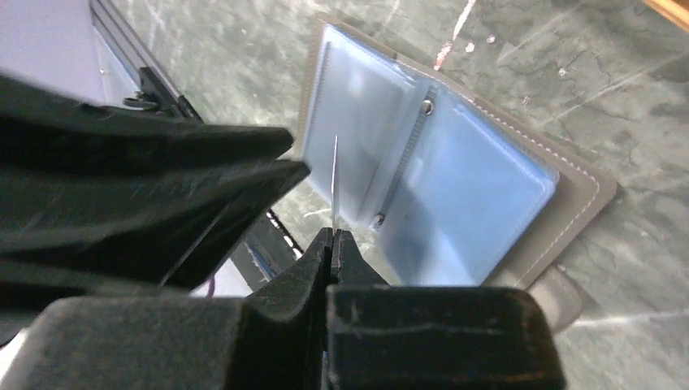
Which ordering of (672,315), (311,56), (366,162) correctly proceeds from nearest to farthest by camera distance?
(672,315)
(366,162)
(311,56)

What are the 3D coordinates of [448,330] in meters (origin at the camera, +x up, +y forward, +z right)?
(-0.012, 0.032, 0.009)

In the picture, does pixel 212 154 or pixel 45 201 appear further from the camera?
pixel 212 154

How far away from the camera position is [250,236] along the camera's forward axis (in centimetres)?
34.4

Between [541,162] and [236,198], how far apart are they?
0.385 feet

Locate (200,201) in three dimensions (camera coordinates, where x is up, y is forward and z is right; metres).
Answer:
(-0.003, 0.131, -0.056)

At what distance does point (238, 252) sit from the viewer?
1.221 feet

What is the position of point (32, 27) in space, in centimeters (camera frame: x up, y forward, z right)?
(22.5, 47.3, -43.2)

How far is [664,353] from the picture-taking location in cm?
12.4

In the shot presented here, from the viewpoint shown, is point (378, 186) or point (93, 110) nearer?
point (93, 110)

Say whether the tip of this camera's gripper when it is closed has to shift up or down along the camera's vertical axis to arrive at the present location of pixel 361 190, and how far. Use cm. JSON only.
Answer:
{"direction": "up", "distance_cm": 2.0}

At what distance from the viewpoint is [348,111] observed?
0.182 m

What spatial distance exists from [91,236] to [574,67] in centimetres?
16.2

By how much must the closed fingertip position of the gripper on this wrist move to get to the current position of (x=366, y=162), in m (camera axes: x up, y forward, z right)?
(0.035, 0.034, 0.014)

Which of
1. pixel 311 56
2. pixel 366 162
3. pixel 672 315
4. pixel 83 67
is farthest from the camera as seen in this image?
pixel 83 67

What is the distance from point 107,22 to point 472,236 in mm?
560

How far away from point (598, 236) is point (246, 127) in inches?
5.86

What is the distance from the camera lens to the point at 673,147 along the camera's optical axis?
106mm

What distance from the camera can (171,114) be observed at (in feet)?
1.239

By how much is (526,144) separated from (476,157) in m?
0.019

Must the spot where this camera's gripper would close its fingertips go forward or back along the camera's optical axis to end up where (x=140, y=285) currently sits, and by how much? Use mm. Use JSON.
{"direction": "back", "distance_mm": 19}

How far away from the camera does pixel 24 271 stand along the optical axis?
9.8 centimetres

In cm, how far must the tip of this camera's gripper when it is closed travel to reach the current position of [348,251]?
3.4

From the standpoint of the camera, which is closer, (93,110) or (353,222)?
(93,110)

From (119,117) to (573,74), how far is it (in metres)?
0.163

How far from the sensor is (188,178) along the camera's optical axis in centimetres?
13.0

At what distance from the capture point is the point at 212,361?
1.19 inches
